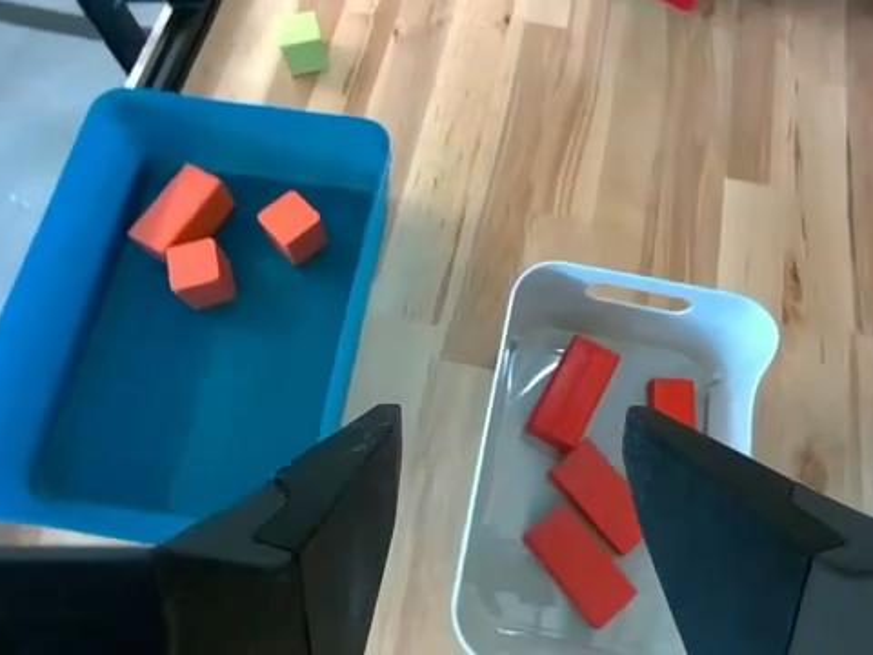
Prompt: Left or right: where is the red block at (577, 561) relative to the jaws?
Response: In the photo, the red block at (577, 561) is found to the right of the gripper.

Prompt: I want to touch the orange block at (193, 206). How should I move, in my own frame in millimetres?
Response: I can touch the orange block at (193, 206) with my fingertips by moving 185 millimetres left, 4 millimetres up and 277 millimetres forward.

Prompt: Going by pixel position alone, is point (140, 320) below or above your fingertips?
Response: In the camera image, point (140, 320) is above the fingertips.

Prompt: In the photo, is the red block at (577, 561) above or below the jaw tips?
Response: In the photo, the red block at (577, 561) is below the jaw tips.

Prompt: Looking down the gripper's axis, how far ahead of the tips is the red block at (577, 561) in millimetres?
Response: Counting only the direction the gripper points, the red block at (577, 561) is ahead of the jaw tips by 161 millimetres.

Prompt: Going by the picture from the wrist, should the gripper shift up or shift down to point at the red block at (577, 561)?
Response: To point right at the red block at (577, 561), the image-frame shift for the gripper is down.

